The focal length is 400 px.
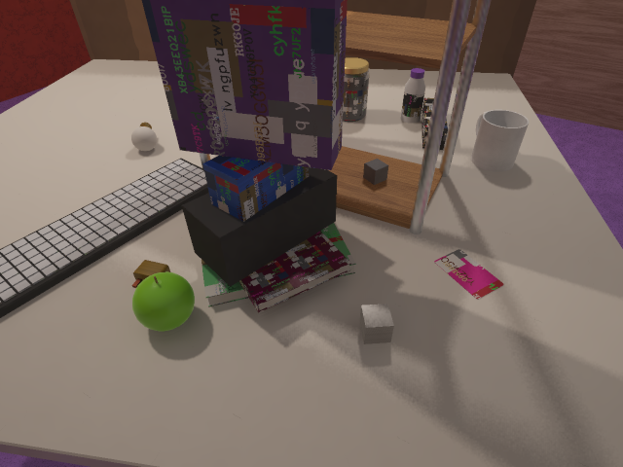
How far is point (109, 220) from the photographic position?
0.665 m

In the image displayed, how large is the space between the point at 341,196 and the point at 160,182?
34.0cm

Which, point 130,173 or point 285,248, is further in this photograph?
point 130,173

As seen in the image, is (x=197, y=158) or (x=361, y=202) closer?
(x=361, y=202)

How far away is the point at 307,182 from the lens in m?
0.556

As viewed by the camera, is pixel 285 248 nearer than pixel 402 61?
No

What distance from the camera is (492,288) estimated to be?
563 millimetres

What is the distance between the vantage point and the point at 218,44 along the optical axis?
0.403 meters

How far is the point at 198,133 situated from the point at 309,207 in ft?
0.577

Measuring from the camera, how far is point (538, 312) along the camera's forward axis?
1.742 ft

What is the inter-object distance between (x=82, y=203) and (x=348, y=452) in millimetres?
622

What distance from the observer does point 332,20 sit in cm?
36.1

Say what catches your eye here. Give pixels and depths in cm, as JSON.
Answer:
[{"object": "box", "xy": [263, 230], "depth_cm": 51.7}, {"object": "keyboard", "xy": [94, 232], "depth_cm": 64.8}, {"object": "card", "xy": [468, 273], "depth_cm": 58.5}, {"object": "mug", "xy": [498, 140], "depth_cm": 75.2}]

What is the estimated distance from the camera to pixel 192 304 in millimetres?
507

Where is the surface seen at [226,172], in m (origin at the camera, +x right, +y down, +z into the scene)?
(-0.098, -0.070, 0.463)

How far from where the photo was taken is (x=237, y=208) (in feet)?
1.590

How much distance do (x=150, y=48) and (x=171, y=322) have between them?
3.747 feet

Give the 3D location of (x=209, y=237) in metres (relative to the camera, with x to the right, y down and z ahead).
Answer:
(-0.125, 0.005, 0.496)
